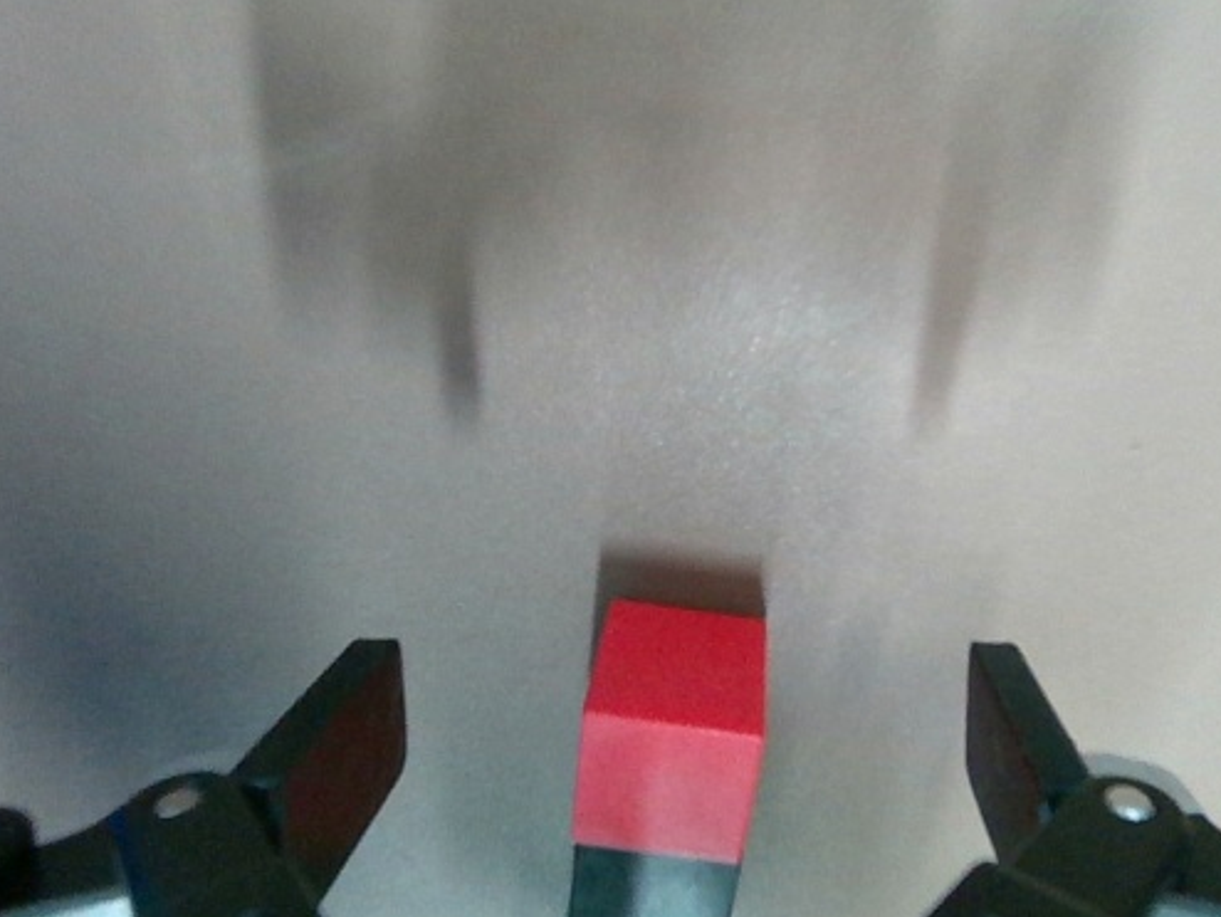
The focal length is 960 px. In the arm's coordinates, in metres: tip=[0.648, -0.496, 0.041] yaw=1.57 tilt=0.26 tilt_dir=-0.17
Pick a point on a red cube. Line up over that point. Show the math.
Red cube: at (675, 727)
Where the gripper would land: (691, 683)
Error right in the image ≈ -0.003 m
Error up in the image ≈ -0.005 m
Image right, in the arm's axes = (cos(yaw), sin(yaw)) = (cos(1.57), sin(1.57)) = (0.001, 1.000)
Image up, in the arm's axes = (-sin(yaw), cos(yaw)) = (-1.000, 0.001)
Move = error right × image right + error up × image up = -0.003 × (0.001, 1.000) + (-0.005) × (-1.000, 0.001) = (0.005, -0.003) m
Target = tip + move = (0.648, -0.496) + (0.005, -0.003) = (0.653, -0.499) m
Distance to move = √(0.005² + (-0.003)²) = 0.006 m
Lined up before moving (within 0.02 m)? 0.006 < 0.02, so yes
